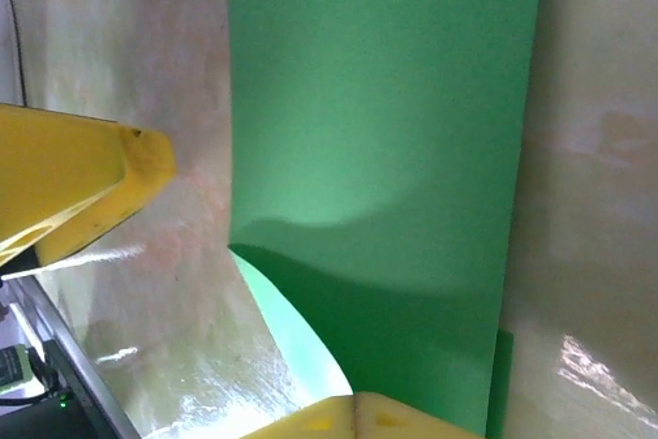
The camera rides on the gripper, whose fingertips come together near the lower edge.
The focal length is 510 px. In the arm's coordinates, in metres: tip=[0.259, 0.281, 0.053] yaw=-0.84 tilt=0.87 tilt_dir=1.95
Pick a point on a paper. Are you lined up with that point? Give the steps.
Paper: at (381, 102)
Spot straight below the gripper: (478, 354)
Offset right in the image: about -0.029 m
Offset up in the image: about 0.059 m
Image right, in the arm's axes = (cos(yaw), sin(yaw)) = (cos(-0.84), sin(-0.84)) = (0.667, -0.745)
Image up, in the arm's axes = (-sin(yaw), cos(yaw)) = (0.745, 0.667)
Move = offset right * image right + offset up * image up = -0.029 * (0.667, -0.745) + 0.059 * (0.745, 0.667) = (0.025, 0.061) m
New position = tip + move = (0.259, 0.281) + (0.025, 0.061) = (0.284, 0.342) m
Distance to move = sqrt(0.025^2 + 0.061^2) = 0.066 m
Lined up (within 0.02 m)? 0.066 >= 0.02, so no
